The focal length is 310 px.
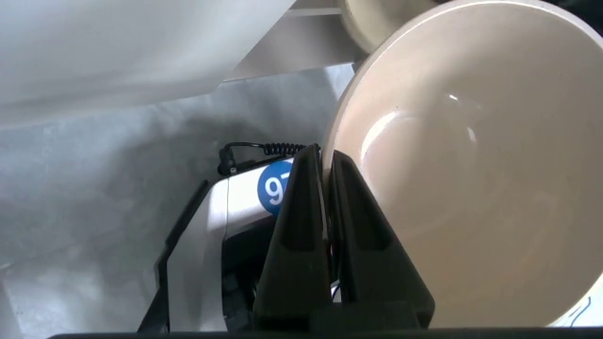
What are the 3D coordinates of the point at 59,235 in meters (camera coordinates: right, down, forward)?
(-0.466, 0.120, 0.589)

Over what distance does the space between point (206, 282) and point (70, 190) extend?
0.342 metres

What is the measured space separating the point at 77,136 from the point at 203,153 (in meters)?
0.247

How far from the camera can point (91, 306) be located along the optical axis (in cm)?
62.5

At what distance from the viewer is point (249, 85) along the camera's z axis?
30.85 inches

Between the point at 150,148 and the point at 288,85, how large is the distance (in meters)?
0.389

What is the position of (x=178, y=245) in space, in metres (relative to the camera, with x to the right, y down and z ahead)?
(-0.194, 0.114, 0.487)

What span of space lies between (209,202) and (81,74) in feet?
0.833

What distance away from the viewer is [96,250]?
622mm

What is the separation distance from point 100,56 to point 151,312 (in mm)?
390

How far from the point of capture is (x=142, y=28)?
249mm

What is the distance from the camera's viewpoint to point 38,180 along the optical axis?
1.867ft

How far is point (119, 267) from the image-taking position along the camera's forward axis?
2.114 ft

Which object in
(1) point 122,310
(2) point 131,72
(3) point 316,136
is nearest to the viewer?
(2) point 131,72

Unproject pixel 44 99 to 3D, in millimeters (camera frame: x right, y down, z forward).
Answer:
(-289, -84, 343)

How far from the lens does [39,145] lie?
1.866 ft

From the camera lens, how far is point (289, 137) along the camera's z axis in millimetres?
839

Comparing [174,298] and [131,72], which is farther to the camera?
[174,298]

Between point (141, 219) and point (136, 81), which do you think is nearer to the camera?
point (136, 81)

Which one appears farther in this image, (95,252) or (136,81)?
(95,252)

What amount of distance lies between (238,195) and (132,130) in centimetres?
31.0

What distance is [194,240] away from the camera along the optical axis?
1.616 ft

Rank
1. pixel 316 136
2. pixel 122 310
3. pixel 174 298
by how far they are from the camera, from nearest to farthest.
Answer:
1. pixel 174 298
2. pixel 122 310
3. pixel 316 136
